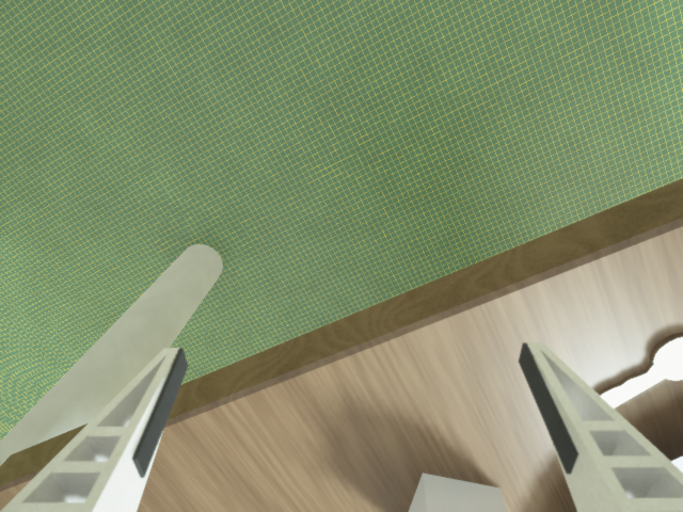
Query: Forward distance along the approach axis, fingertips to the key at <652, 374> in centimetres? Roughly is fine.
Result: 4 centimetres
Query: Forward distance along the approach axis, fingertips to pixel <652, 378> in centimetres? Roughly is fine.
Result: 4 centimetres
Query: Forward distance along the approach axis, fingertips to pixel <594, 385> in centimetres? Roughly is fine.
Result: 4 centimetres
